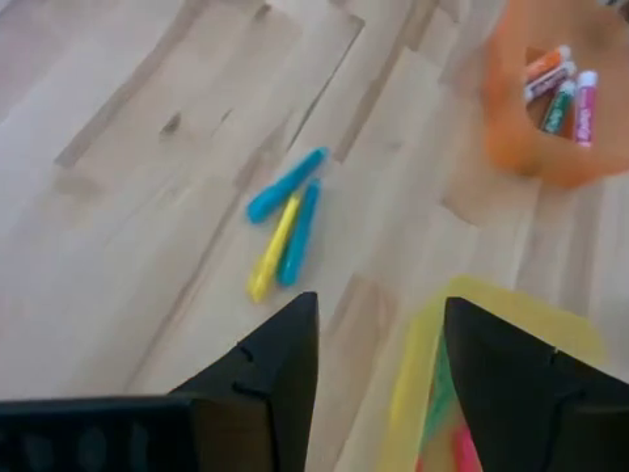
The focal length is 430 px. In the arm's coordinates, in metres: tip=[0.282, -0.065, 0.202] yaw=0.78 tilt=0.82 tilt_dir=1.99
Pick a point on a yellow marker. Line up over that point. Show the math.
Yellow marker: pixel (261, 277)
Spot straight below the gripper: (260, 379)
Error right in the picture ≈ -0.007 m
Error up in the picture ≈ 0.067 m
Picture right, in the arm's axes = (cos(yaw), sin(yaw)) = (cos(0.78), sin(0.78)) = (0.711, 0.703)
Picture up, in the arm's axes = (-sin(yaw), cos(yaw)) = (-0.703, 0.711)
Move = error right · picture right + error up · picture up = -0.007 · (0.711, 0.703) + 0.067 · (-0.703, 0.711) = (-0.052, 0.043) m
Goal = tip + move = (0.282, -0.065) + (-0.052, 0.043) = (0.230, -0.022) m
Distance to move = √((-0.052)² + 0.043²) = 0.067 m
Lined up before moving (within 0.02 m)? 0.067 ≥ 0.02, so no
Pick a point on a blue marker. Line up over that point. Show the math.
Blue marker: pixel (270, 198)
Spot straight below the gripper: (260, 379)
Error right in the picture ≈ -0.005 m, ignoring height (the point only appears right of the landing spot because of the viewpoint)
Error up in the picture ≈ 0.127 m
Picture right, in the arm's axes = (cos(yaw), sin(yaw)) = (cos(0.78), sin(0.78)) = (0.711, 0.703)
Picture up, in the arm's axes = (-sin(yaw), cos(yaw)) = (-0.703, 0.711)
Move = error right · picture right + error up · picture up = -0.005 · (0.711, 0.703) + 0.127 · (-0.703, 0.711) = (-0.093, 0.087) m
Goal = tip + move = (0.282, -0.065) + (-0.093, 0.087) = (0.189, 0.022) m
Distance to move = √((-0.093)² + 0.087²) = 0.127 m
Lined up before moving (within 0.02 m)? 0.127 ≥ 0.02, so no
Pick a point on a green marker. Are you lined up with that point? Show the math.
Green marker: pixel (556, 116)
Spot straight below the gripper: (260, 379)
Error right in the picture ≈ 0.267 m
Error up in the picture ≈ 0.257 m
Picture right, in the arm's axes = (cos(yaw), sin(yaw)) = (cos(0.78), sin(0.78)) = (0.711, 0.703)
Picture up, in the arm's axes = (-sin(yaw), cos(yaw)) = (-0.703, 0.711)
Move = error right · picture right + error up · picture up = 0.267 · (0.711, 0.703) + 0.257 · (-0.703, 0.711) = (0.009, 0.370) m
Goal = tip + move = (0.282, -0.065) + (0.009, 0.370) = (0.291, 0.305) m
Distance to move = √(0.009² + 0.370²) = 0.370 m
Lined up (within 0.02 m)? 0.370 ≥ 0.02, so no
